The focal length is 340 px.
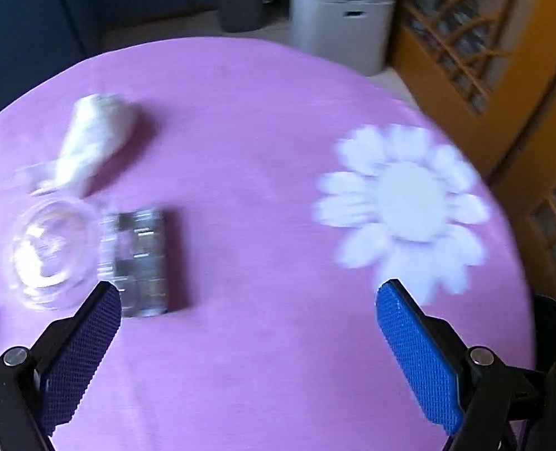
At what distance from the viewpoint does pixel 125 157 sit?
0.243 metres

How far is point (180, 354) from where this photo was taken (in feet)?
0.591

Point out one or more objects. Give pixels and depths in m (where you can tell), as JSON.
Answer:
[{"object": "clear plastic cup", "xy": [54, 254]}, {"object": "round tabletop", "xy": [249, 424], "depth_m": 0.164}, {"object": "crumpled white tissue", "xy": [96, 142], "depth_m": 0.218}, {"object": "shiny silver blister pack", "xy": [140, 265], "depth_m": 0.194}]

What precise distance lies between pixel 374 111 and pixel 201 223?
0.165 metres

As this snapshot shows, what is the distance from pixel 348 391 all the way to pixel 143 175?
0.198 metres

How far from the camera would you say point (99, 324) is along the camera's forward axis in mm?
92

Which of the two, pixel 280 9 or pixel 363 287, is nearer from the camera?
pixel 363 287

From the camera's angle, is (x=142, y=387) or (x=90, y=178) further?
(x=90, y=178)

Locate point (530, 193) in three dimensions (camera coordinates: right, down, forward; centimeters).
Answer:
(61.0, -6.2, 66.2)

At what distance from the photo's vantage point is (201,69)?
29.0cm

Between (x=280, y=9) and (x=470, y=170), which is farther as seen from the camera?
(x=280, y=9)

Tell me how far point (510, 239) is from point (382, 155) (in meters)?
0.121

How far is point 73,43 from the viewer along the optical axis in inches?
40.65

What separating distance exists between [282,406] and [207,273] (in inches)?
3.54

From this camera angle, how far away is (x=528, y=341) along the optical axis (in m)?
0.180

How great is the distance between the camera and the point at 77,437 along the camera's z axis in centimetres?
15.0

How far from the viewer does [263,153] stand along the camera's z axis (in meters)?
0.245

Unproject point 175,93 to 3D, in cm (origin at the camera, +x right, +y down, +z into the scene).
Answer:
(-8.9, -11.4, 27.5)
